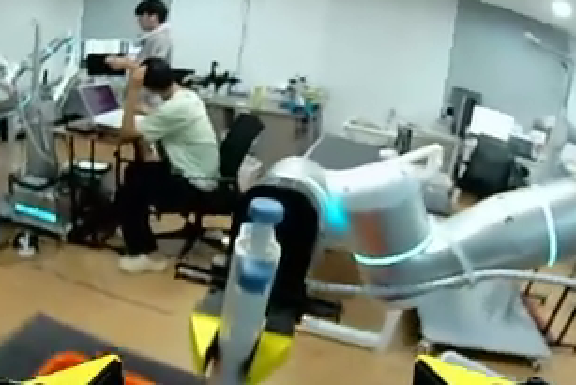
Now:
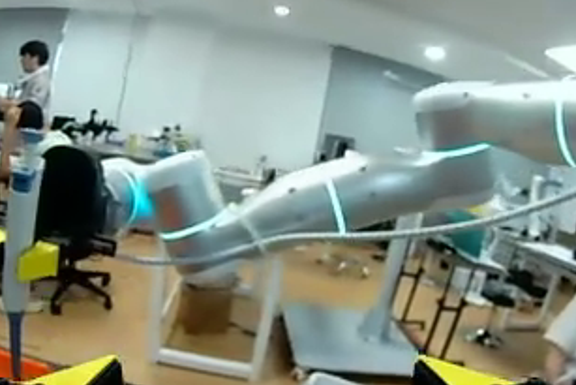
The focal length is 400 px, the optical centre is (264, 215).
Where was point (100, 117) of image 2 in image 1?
[221, 69]
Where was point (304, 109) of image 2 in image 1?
[431, 62]
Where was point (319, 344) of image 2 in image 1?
[446, 317]
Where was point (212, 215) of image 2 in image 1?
[421, 240]
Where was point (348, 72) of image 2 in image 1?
[469, 21]
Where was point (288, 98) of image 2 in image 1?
[413, 50]
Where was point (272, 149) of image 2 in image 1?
[401, 102]
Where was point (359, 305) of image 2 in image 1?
hidden
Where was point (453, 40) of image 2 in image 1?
out of view
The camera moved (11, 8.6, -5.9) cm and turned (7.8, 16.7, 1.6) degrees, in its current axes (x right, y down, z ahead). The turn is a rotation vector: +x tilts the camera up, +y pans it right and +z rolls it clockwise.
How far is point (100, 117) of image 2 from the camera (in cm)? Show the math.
Same point in image 1: (221, 69)
Lens distortion: too large to triangulate
Estimated depth ≈ 490.0 cm
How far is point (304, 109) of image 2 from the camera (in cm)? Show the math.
Same point in image 1: (431, 62)
Lens distortion: too large to triangulate
Estimated depth ≈ 504.3 cm
